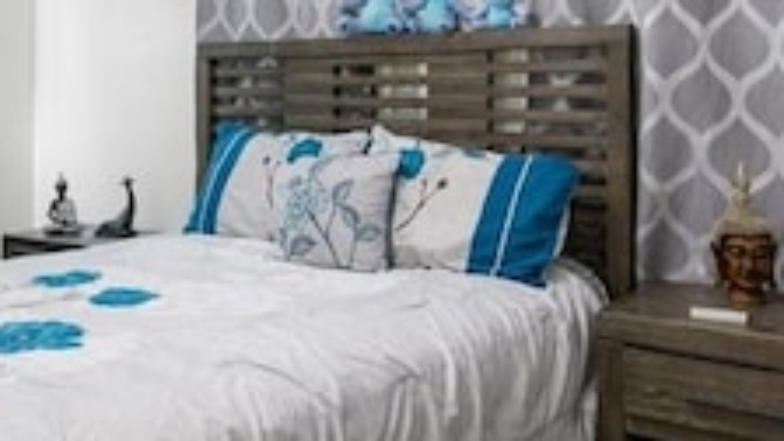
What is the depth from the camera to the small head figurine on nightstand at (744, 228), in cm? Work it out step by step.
Edge pixels: (741, 166), (741, 308)
True size parallel to the image plane ≈ 34.2 cm
Apparent size = 308 - 166 = 142 px
Focal length ≈ 950 px
Distance from the camera = focal length · true size / apparent size = 950 · 34.2 / 142 = 228.8 cm
